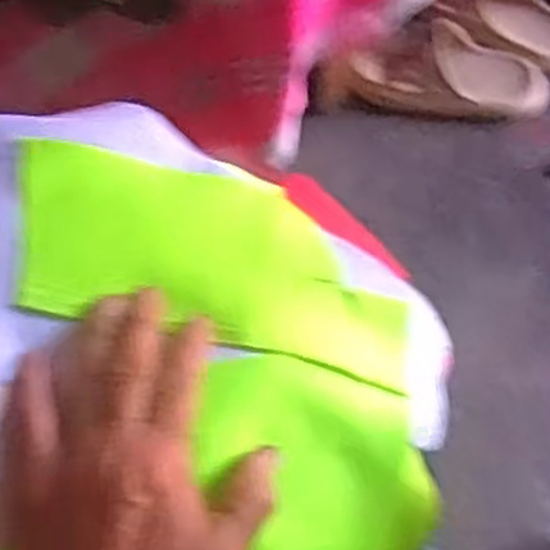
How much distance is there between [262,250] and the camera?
466mm

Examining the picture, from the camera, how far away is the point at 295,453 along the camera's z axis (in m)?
0.422

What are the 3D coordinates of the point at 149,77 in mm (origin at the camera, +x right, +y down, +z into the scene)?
(-101, -159, 744)

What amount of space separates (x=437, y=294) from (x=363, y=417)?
56.7cm

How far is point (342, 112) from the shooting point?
105.6 cm

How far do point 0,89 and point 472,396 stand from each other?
54.3cm

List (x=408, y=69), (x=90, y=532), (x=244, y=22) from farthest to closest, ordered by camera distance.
(x=408, y=69) → (x=244, y=22) → (x=90, y=532)

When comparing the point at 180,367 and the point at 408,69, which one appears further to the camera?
the point at 408,69

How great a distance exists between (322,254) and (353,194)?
562mm

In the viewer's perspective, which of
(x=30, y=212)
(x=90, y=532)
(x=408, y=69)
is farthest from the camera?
(x=408, y=69)

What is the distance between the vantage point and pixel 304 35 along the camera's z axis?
2.353 ft

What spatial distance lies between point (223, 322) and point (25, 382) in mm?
96

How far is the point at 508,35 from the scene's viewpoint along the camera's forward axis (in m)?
1.090

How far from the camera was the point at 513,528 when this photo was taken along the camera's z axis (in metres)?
0.850

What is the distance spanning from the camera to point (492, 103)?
1.063 m

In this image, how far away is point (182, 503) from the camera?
0.388 meters

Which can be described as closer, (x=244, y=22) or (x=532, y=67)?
(x=244, y=22)

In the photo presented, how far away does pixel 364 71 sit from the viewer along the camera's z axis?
104.3cm

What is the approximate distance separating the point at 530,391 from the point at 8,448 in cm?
65.0

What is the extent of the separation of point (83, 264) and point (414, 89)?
0.679m

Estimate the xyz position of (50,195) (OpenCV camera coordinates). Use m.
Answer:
(-0.115, -0.041, 0.469)

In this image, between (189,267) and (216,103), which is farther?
(216,103)

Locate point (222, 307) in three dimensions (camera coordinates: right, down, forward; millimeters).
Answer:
(-25, 15, 446)
